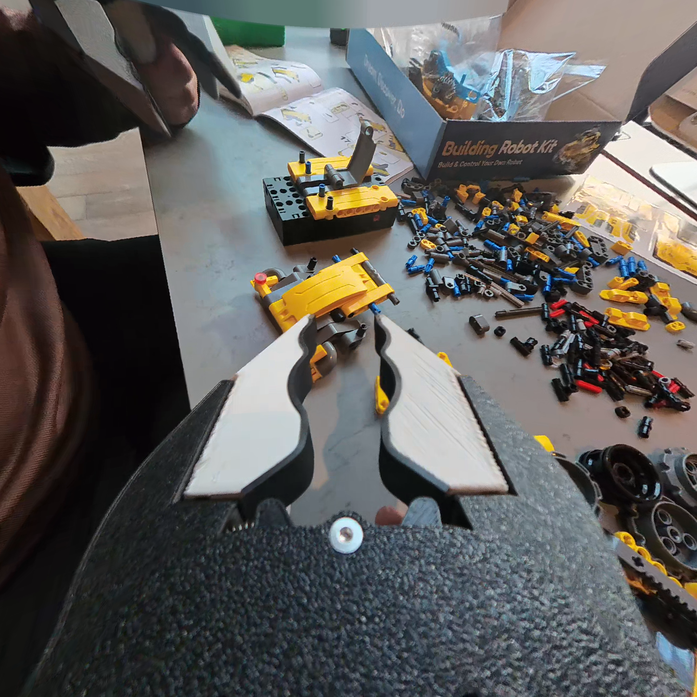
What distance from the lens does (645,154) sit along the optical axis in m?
0.442

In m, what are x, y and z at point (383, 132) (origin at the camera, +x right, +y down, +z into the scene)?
(0.043, -0.267, 0.361)

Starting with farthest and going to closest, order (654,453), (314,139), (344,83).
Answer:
(344,83) → (314,139) → (654,453)

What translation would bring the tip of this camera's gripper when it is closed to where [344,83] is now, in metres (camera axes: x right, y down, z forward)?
(-0.006, -0.374, 0.275)

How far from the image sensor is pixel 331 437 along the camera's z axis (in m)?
0.169

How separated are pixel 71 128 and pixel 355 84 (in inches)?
14.19

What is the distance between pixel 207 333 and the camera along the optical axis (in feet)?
0.631

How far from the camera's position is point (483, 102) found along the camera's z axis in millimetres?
387

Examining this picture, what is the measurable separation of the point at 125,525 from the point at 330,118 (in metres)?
0.427

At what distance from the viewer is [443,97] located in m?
0.357

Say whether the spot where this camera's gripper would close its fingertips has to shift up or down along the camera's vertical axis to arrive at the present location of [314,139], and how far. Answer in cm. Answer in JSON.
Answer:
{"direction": "up", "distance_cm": 21.7}

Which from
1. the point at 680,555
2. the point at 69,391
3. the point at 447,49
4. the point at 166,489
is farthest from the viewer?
the point at 447,49

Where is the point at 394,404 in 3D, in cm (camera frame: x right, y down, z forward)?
(1.3, 1.6, 8.5)

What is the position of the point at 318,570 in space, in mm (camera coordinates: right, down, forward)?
(-5, 36, 47)

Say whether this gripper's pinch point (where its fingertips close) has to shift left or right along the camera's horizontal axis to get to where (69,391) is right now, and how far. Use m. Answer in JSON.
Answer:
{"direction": "left", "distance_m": 0.206}

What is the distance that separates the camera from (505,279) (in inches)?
9.84

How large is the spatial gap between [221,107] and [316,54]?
0.807ft

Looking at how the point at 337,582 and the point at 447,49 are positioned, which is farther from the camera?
the point at 447,49

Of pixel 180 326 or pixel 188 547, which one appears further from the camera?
pixel 180 326

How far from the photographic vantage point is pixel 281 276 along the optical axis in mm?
202

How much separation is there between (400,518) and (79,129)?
44.6 centimetres

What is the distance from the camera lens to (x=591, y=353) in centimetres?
21.6

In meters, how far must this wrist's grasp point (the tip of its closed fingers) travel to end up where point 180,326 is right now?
0.117

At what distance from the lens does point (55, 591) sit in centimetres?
18.3

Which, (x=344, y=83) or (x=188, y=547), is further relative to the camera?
(x=344, y=83)

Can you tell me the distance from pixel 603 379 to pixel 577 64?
1.409ft

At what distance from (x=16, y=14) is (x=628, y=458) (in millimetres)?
546
